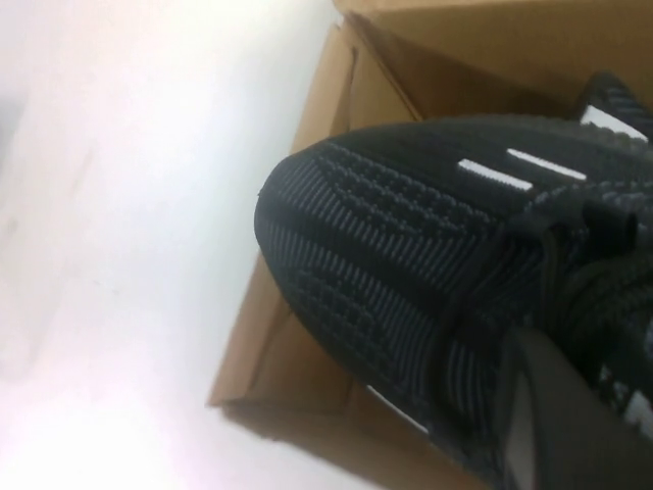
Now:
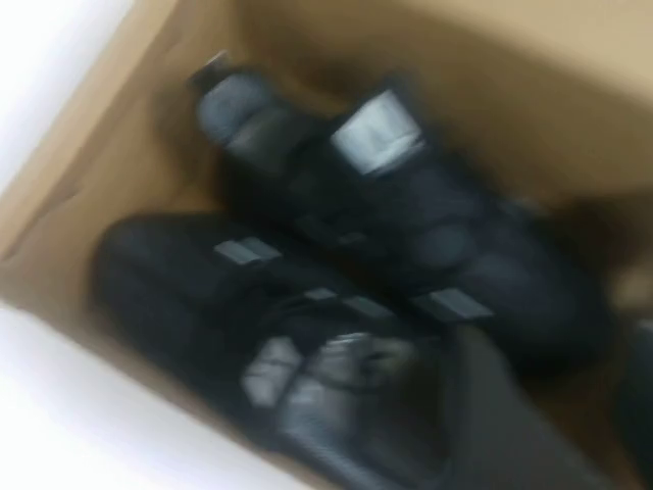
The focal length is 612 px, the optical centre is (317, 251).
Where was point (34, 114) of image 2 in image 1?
[232, 232]
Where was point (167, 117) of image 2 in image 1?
hidden
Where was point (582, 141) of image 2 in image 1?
out of view
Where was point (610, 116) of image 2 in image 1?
out of view
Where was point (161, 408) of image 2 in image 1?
out of view
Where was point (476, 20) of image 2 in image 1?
out of view
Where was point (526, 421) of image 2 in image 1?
on the gripper
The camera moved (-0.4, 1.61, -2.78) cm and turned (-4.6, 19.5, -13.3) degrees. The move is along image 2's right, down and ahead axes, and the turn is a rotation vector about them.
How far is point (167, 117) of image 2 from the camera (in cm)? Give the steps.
Match in image 1: hidden, so can't triangulate
Depth by eye ≈ 35.8 cm
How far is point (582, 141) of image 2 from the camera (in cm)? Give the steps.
Match in image 1: out of view, so can't triangulate
Depth by eye ≈ 31.7 cm
